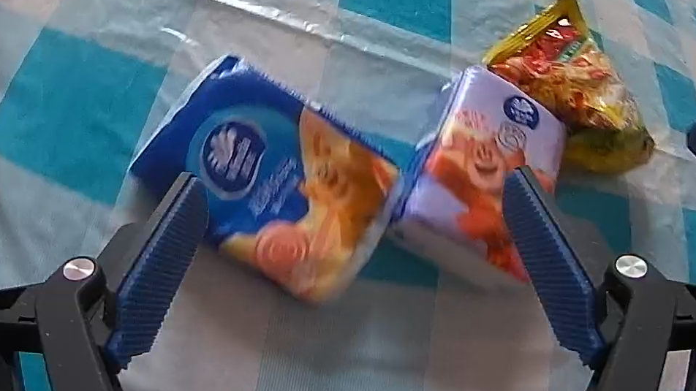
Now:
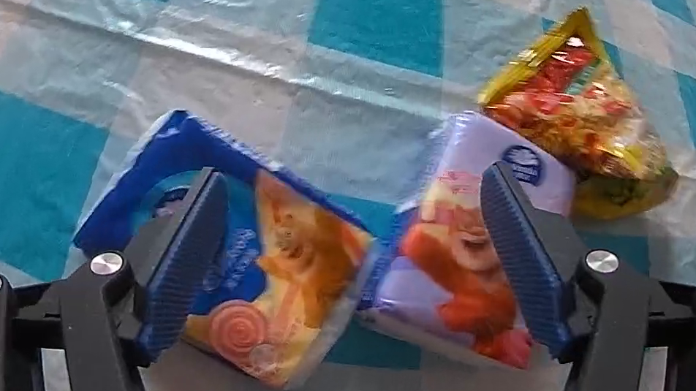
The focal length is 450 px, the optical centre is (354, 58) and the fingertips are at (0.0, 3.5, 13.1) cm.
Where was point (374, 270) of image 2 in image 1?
[400, 197]
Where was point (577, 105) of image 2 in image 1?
[566, 69]
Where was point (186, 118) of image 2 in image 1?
[237, 63]
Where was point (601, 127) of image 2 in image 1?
[586, 88]
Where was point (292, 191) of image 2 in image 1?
[330, 127]
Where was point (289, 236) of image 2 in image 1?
[327, 166]
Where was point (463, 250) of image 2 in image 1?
[476, 173]
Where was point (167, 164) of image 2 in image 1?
[219, 100]
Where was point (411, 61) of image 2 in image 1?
[425, 29]
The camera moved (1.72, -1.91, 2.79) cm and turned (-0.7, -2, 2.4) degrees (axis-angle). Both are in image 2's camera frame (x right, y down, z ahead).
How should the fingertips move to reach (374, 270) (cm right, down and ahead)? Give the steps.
Match in image 1: (400, 197)
Lens distortion: too large to triangulate
Estimated depth: about 11.7 cm
Right of the camera: about 0.6 cm
Down from the camera: about 6.0 cm
Offset = (right, down, depth) - fingertips = (0.6, 6.0, 11.7) - (0.0, 3.5, 13.1) = (0.6, 2.5, -1.4) cm
Between the fingers? no
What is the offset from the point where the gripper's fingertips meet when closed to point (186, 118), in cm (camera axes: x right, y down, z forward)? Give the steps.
Match in image 1: (237, 63)
Lens distortion: too large to triangulate
Estimated depth: about 12.7 cm
Right of the camera: about -5.0 cm
Down from the camera: about 1.8 cm
Offset = (right, down, depth) - fingertips = (-5.0, 1.8, 12.7) - (0.0, 3.5, 13.1) = (-5.0, -1.7, -0.4) cm
Between the fingers? no
